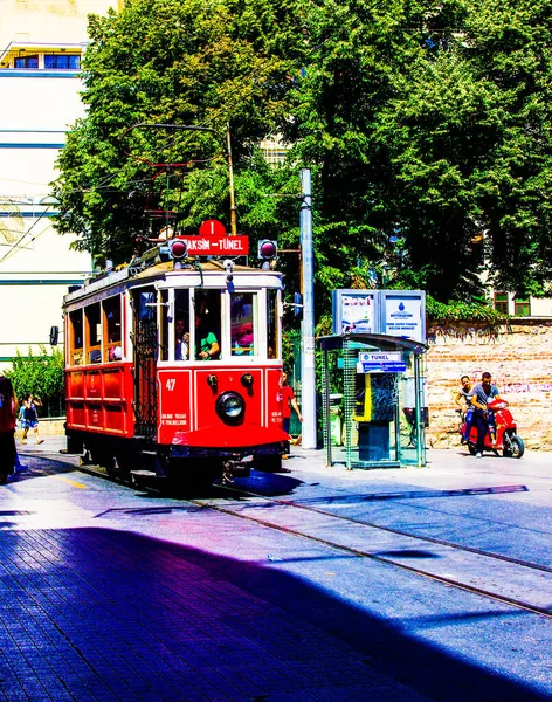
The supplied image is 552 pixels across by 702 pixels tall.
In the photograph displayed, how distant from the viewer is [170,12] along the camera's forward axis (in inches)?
1395

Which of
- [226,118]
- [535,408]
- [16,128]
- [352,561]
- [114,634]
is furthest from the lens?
[16,128]

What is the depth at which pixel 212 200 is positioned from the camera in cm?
3044

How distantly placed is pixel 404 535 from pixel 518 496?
14.1 feet

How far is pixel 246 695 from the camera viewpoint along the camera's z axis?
5.99 m

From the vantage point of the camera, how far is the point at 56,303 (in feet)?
173

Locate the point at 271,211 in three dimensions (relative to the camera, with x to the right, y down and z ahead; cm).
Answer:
(-11, -364, 2977)

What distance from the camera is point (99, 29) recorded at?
38.1 meters

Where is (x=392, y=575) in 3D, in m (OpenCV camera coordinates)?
(0.99, 1.91, 9.75)

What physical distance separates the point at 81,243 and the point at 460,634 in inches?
1344

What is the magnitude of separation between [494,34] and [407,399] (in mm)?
13399

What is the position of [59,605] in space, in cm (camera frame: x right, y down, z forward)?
(-160, 188, 841)

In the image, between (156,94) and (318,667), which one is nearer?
(318,667)

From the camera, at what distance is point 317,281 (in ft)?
97.0

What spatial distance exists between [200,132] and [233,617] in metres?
26.2

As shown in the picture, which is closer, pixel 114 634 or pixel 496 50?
pixel 114 634

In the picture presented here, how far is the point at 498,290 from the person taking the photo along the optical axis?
3372cm

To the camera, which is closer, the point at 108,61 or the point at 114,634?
the point at 114,634

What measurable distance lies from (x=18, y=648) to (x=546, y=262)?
2722 cm

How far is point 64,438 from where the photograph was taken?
1583 inches

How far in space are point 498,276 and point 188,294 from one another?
18.8 meters

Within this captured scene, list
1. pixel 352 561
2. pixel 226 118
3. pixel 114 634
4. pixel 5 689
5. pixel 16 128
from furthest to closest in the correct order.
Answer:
1. pixel 16 128
2. pixel 226 118
3. pixel 352 561
4. pixel 114 634
5. pixel 5 689

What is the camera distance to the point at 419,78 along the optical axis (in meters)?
29.8
